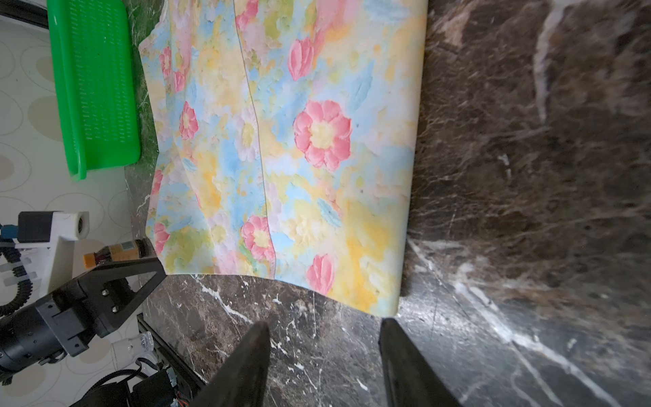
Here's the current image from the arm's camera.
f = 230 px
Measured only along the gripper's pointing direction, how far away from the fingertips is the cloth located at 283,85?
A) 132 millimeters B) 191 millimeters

A

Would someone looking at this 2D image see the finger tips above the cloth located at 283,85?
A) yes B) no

B

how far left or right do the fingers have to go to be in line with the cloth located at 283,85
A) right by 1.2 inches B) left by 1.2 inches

B

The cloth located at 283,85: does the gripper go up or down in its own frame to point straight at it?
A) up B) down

A

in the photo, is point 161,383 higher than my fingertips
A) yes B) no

B

